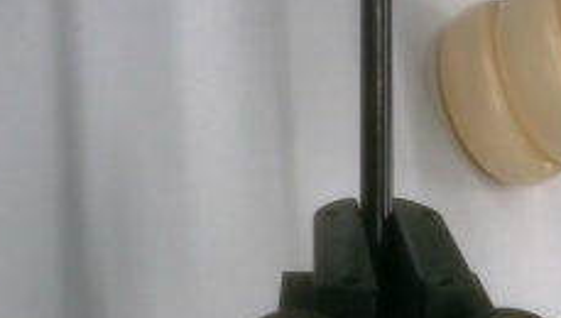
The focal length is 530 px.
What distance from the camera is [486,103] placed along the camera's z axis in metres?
0.245

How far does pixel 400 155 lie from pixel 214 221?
103 millimetres

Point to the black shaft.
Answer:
(373, 62)

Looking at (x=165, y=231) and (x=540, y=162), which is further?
(x=540, y=162)

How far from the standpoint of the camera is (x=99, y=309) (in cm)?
13.5

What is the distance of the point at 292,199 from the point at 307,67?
5.5cm

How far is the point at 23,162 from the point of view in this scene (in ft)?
0.439

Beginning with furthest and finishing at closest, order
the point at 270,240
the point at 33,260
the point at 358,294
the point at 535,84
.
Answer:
the point at 535,84, the point at 270,240, the point at 33,260, the point at 358,294

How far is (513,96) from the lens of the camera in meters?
0.236

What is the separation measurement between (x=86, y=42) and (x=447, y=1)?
8.34 inches

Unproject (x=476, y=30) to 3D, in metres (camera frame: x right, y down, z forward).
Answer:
(0.092, -0.060, 0.249)

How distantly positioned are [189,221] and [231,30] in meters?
0.070

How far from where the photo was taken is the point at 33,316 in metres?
0.125

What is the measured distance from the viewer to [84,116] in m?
0.147

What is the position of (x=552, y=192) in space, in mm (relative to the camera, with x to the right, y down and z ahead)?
(177, 21, 332)

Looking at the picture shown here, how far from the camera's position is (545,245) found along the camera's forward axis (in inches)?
12.08

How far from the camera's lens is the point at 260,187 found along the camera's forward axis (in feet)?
0.585

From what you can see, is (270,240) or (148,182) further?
(270,240)
